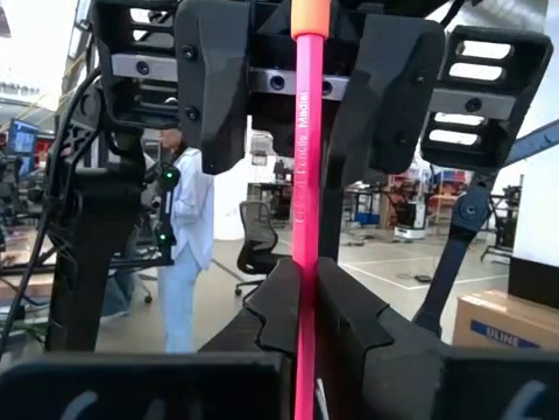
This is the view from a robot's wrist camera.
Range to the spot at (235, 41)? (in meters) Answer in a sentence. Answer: The estimated depth of the spot at (235, 41) from the camera is 0.138 m.
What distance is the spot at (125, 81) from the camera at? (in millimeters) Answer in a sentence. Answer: From where the picture was taken, the spot at (125, 81) is about 178 mm away.
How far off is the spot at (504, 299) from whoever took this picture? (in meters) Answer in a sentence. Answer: The z-distance from the camera to the spot at (504, 299) is 2.910 m.
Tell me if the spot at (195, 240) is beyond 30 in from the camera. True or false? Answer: true
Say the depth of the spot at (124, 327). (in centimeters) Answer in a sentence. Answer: The camera sees the spot at (124, 327) at a depth of 293.8 cm.
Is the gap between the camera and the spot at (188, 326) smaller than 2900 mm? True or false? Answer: true
